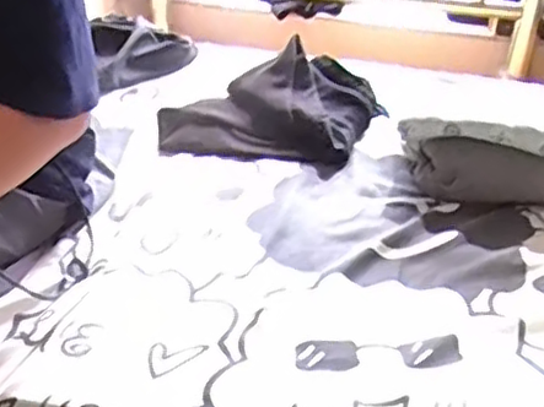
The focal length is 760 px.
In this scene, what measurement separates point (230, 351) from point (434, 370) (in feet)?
0.69

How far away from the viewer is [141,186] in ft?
3.39

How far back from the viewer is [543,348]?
0.83 m

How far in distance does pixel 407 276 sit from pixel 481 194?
0.21m

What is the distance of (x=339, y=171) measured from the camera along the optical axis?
111.5 centimetres

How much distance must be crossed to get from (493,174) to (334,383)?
1.424 feet

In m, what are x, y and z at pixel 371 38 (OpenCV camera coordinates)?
(0.294, -0.489, 2.256)

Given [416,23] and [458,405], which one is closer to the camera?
[458,405]

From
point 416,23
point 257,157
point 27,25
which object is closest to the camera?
point 27,25

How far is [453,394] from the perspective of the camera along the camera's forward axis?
0.75m

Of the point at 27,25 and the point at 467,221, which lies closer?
the point at 27,25

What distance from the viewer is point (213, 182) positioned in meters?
1.07

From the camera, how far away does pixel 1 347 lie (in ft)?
2.48

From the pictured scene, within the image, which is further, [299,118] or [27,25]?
[299,118]

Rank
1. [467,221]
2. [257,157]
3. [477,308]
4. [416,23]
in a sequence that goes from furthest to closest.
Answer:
[416,23] → [257,157] → [467,221] → [477,308]

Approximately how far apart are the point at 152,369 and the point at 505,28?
172.4cm

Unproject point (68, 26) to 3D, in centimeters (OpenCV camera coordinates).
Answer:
(-19.1, -16.6, 71.0)

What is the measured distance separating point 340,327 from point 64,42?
409 millimetres

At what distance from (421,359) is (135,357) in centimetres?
29.4

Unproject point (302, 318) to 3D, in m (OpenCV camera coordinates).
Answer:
(0.033, 0.125, 0.828)

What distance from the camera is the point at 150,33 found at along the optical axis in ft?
4.53

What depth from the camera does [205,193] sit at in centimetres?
104.1

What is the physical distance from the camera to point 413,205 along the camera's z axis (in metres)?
1.05
